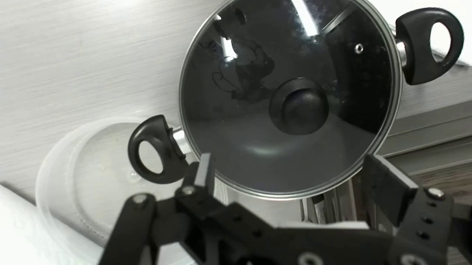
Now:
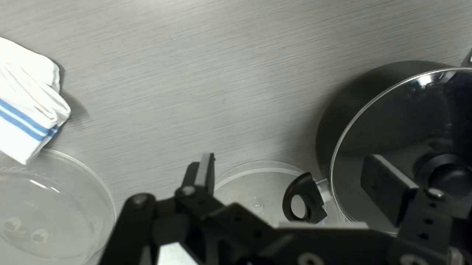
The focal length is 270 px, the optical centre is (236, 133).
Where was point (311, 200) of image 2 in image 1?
[165, 150]
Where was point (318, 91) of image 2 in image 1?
[191, 34]
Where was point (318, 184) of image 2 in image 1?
[175, 131]
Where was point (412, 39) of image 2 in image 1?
out of view
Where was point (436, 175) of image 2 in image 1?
[286, 101]
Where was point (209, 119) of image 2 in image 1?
[66, 66]
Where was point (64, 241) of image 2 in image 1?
out of view
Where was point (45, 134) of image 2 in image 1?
out of view
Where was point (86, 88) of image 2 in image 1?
out of view
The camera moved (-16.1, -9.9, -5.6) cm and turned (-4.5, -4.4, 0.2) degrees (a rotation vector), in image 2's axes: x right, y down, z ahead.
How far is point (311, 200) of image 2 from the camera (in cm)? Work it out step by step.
Same point in image 1: (165, 150)
Lens distortion: small
Without the rotation = (165, 150) rotated by (4.5, 4.4, -0.2) degrees = (187, 129)
Disparity in x = 187 - 311 = -124 px
Pixels from centre = 187 - 236 = -49 px
Depth = (focal length * move right - pixels from centre * move ahead) / disparity = (270 * (-16.1) - (-49) * (-5.6)) / (-124) = (-4347 - 274.4) / (-124) = -4621.4 / (-124) = 37.3 cm
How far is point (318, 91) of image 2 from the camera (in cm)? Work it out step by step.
Same point in image 1: (191, 34)
Lens distortion: small
Without the rotation = (191, 34) rotated by (4.5, 4.4, -0.2) degrees = (211, 10)
Disparity in x = 211 - 318 = -107 px
Pixels from centre = 211 - 236 = -25 px
Depth = (focal length * move right - pixels from centre * move ahead) / disparity = (270 * (-16.1) - (-25) * (-5.6)) / (-107) = (-4347 - 140) / (-107) = -4487 / (-107) = 41.9 cm
